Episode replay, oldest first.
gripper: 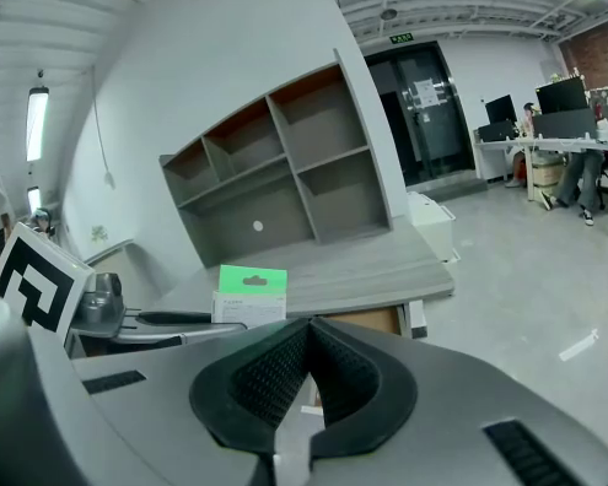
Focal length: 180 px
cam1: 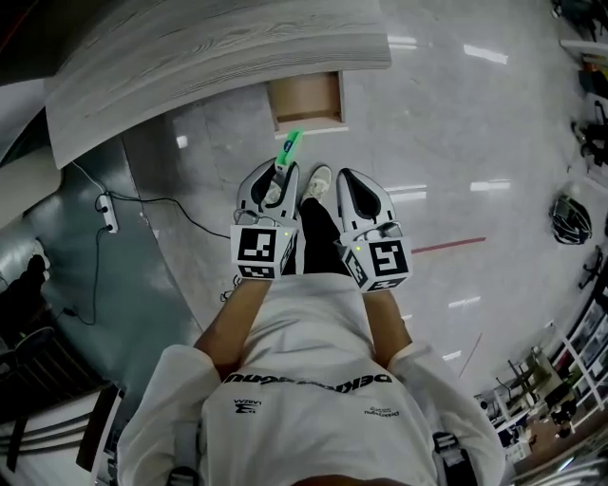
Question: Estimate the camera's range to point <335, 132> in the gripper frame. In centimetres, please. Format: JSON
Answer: {"answer_cm": 58.3}

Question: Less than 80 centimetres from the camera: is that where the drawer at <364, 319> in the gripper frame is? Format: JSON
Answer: {"answer": true}

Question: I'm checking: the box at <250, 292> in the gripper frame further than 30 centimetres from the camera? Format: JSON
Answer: {"answer": false}

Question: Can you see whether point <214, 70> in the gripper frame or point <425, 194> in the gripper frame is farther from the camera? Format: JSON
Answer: {"answer": "point <425, 194> in the gripper frame"}

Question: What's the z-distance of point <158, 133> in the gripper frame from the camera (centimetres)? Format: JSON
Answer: {"answer_cm": 78.6}

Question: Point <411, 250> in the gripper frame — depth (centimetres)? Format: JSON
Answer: {"answer_cm": 41.3}

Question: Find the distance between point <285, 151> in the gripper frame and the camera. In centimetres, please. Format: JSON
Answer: {"answer_cm": 55.5}

